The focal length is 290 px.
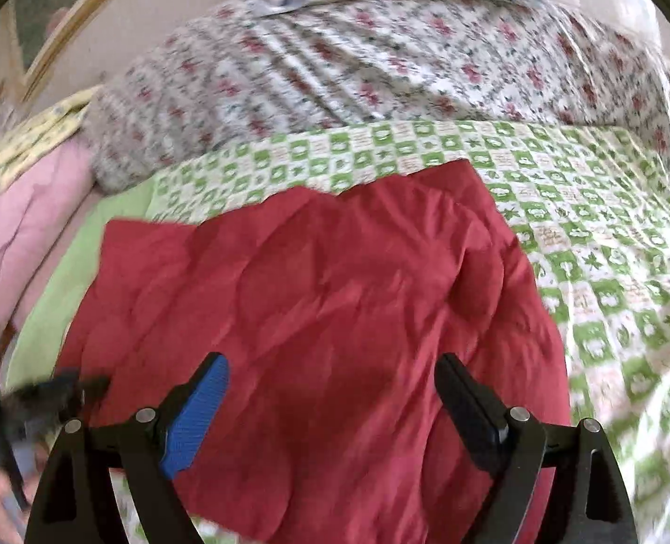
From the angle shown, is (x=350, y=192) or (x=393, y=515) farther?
(x=350, y=192)

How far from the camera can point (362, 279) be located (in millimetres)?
176

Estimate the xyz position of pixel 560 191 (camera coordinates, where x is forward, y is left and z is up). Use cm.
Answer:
(31.4, -32.8, 11.7)

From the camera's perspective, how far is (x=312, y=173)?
503mm

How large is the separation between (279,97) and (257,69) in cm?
7.6

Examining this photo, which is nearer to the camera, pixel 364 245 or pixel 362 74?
pixel 364 245

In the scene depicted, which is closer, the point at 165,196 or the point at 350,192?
the point at 350,192

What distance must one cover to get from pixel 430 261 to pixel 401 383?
8.6cm

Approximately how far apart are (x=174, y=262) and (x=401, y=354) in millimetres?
241

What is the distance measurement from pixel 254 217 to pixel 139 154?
1.976 feet

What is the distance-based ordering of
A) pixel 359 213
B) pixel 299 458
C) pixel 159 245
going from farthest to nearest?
pixel 159 245, pixel 359 213, pixel 299 458

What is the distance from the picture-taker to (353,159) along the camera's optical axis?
0.495m

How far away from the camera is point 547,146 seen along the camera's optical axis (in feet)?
1.254

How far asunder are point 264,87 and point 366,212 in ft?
1.445

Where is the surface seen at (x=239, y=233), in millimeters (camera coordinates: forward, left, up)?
(254, 88, 35)

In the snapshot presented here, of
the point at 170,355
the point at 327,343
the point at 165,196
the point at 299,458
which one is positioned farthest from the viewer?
the point at 165,196

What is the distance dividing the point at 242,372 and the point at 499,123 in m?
0.581

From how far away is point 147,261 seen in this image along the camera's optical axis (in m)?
0.275

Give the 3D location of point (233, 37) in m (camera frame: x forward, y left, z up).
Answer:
(0.393, 0.192, 0.453)

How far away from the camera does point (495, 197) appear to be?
337 millimetres

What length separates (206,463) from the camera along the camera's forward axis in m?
0.125

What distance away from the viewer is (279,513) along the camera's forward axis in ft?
0.350

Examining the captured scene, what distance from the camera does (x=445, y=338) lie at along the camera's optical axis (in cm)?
14.6
